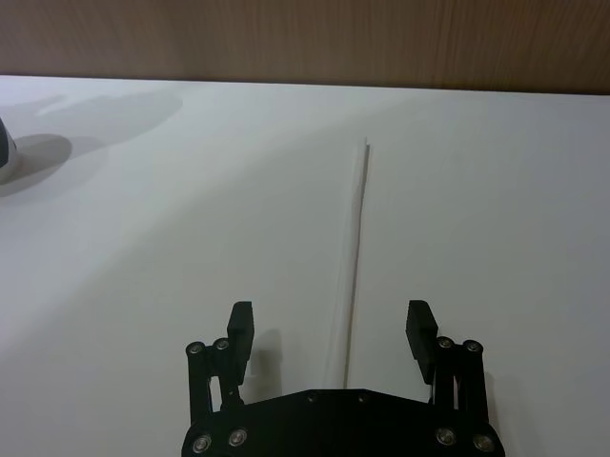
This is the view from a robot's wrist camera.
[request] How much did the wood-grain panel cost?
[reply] Can't tell from the photo.
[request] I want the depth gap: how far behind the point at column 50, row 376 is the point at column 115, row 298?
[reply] 3.0 centimeters.
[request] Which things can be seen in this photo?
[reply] A thin white stick or tube on a white surface, a black two-fingered gripper, a brown wood-grain panel and part of a dark and white object at the left edge.
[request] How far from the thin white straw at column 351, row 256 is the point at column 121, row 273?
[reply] 13.9 centimeters.
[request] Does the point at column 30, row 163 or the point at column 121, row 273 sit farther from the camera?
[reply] The point at column 30, row 163.
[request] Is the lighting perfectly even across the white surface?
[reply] No, there are soft shadows and some areas are darker than others.
